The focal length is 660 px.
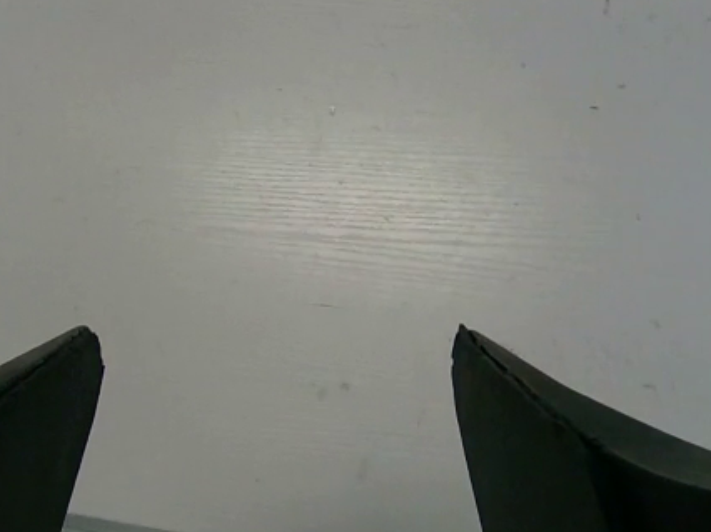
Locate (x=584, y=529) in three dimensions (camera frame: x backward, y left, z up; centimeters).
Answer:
(-8.4, -2.9, -3.3)

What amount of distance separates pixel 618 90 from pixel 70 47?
373 mm

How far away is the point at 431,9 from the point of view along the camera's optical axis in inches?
17.26

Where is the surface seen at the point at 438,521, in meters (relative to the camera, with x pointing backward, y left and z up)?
(-0.398, -0.049, -0.155)

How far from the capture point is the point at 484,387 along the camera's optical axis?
0.417 feet

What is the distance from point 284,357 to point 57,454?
297 millimetres

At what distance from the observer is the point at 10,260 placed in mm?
438

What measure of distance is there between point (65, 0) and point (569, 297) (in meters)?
0.405

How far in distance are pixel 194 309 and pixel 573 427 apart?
1.179ft

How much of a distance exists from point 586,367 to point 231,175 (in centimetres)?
25.5

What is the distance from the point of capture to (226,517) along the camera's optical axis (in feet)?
1.335

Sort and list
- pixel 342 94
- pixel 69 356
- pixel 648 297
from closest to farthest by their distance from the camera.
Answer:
pixel 69 356 < pixel 648 297 < pixel 342 94

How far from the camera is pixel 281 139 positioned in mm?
435

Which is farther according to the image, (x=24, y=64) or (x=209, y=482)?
(x=24, y=64)

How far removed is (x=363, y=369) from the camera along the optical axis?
1.352 feet

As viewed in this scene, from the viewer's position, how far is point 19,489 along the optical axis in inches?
4.08

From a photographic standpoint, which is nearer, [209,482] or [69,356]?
[69,356]

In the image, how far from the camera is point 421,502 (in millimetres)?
400

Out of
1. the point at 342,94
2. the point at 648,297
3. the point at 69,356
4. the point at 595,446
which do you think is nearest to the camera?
the point at 595,446

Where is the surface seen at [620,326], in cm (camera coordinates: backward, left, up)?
(-40.5, -15.8, -3.6)

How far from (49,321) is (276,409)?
6.64 inches

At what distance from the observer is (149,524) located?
41.0cm
